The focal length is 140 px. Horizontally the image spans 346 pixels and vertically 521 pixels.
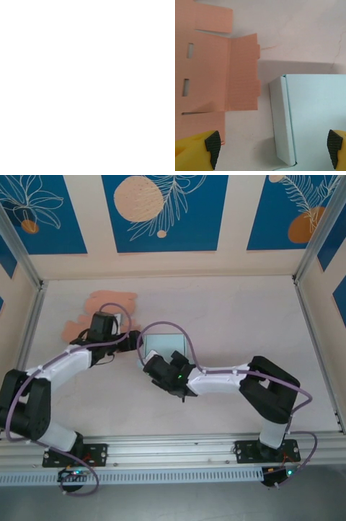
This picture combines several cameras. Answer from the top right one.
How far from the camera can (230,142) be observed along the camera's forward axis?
17.0cm

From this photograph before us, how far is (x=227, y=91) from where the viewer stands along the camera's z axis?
0.589 ft

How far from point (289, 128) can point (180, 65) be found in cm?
14.4

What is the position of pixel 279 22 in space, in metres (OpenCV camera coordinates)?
(0.032, -0.105, 0.229)

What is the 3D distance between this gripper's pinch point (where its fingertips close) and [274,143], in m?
0.106

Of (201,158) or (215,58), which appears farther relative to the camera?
(215,58)

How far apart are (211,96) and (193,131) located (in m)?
0.042

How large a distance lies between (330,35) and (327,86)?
0.453ft

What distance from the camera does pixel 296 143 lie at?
15.5cm

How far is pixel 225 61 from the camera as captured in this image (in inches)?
7.34

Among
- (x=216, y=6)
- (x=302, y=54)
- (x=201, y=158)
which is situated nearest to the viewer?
(x=201, y=158)

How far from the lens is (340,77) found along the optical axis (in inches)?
7.80

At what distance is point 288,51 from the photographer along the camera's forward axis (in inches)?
8.83

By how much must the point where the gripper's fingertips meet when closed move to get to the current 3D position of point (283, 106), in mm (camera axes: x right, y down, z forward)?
(18, -10, 70)

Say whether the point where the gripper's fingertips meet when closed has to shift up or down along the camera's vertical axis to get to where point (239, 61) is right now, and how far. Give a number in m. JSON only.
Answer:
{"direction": "up", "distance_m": 0.065}

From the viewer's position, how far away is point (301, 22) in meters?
0.246

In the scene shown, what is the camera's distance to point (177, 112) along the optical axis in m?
0.158

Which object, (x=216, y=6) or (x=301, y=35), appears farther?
(x=301, y=35)

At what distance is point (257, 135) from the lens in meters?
0.183

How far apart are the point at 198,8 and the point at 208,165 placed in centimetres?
18.5

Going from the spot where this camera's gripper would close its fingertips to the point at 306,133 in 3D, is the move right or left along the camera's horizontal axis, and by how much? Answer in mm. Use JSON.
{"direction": "right", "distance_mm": 45}

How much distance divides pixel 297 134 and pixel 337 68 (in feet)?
0.561

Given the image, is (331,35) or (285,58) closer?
(285,58)

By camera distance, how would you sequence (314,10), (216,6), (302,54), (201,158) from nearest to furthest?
(201,158), (216,6), (302,54), (314,10)

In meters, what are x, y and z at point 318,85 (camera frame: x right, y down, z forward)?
(0.078, -0.001, 0.181)

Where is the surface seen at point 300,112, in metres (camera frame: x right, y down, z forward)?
(0.049, 0.032, 0.165)
